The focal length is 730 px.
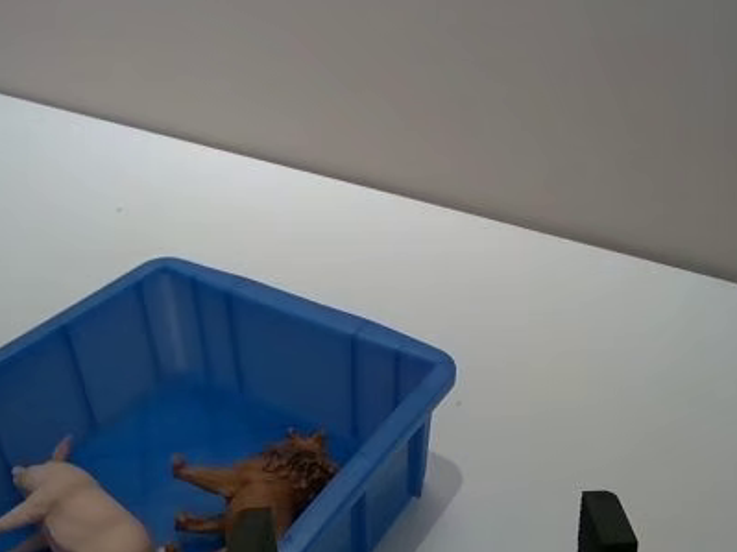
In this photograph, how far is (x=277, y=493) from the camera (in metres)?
0.307

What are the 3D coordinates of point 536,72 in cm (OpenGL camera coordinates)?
(12.2, 14.6, -53.1)

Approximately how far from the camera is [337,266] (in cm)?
52.9

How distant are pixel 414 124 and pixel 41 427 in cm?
37.5

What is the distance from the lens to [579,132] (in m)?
0.534

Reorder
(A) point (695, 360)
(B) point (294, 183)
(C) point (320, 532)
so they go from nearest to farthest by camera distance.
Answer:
1. (C) point (320, 532)
2. (A) point (695, 360)
3. (B) point (294, 183)

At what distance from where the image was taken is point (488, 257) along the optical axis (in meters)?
0.545

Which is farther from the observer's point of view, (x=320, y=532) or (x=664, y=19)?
(x=664, y=19)

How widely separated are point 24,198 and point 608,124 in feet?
1.525

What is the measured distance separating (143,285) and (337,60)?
1.006ft

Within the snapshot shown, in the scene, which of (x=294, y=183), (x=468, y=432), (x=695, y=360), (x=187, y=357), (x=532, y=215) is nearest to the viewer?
(x=468, y=432)

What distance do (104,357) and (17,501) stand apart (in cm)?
7.7

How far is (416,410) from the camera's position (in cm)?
29.3

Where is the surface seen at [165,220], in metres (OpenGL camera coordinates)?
(-0.159, 0.043, -0.586)

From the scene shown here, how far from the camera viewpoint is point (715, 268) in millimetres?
525

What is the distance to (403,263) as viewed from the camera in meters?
0.535

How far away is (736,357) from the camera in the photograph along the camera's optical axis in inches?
17.31

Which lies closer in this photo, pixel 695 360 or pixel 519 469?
pixel 519 469

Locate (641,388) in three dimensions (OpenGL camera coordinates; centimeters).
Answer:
(16.1, -6.6, -41.5)

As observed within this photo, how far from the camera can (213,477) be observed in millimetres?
317

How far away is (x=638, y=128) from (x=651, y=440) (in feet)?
0.776

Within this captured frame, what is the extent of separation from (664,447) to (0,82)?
79.2 centimetres

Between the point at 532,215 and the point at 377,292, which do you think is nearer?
the point at 377,292
